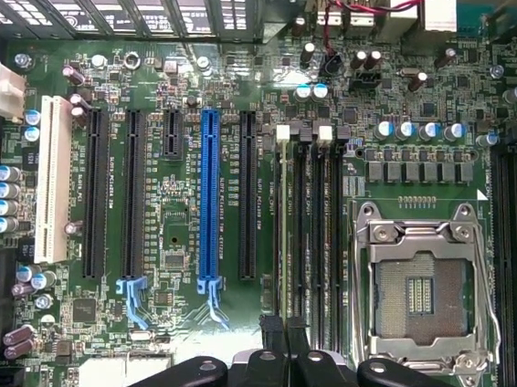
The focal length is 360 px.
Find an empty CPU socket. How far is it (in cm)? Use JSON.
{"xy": [422, 291], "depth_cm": 19.7}
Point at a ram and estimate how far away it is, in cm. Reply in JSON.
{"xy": [283, 235], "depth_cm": 19.4}
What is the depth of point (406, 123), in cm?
19.8
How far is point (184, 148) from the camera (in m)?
0.200
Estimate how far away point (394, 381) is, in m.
0.089
